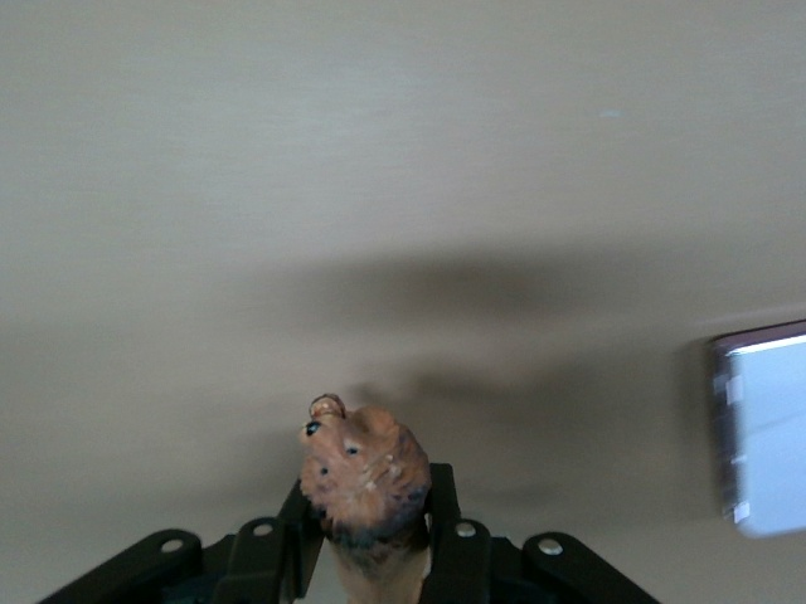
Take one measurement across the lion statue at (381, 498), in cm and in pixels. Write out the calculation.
True size ≈ 3.1 cm
Edge pixels: (306, 498), (426, 498)
Size in pixels = 426 − 306 = 120 px
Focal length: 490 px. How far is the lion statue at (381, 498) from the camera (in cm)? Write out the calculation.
Distance from the camera = focal length × true size / size in pixels = 490 × 3.1 / 120 = 12.7 cm
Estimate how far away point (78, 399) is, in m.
0.207
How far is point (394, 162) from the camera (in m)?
0.189
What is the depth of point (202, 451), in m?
0.211
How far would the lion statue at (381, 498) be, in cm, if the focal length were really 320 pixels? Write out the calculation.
Distance from the camera = focal length × true size / size in pixels = 320 × 3.1 / 120 = 8.3 cm
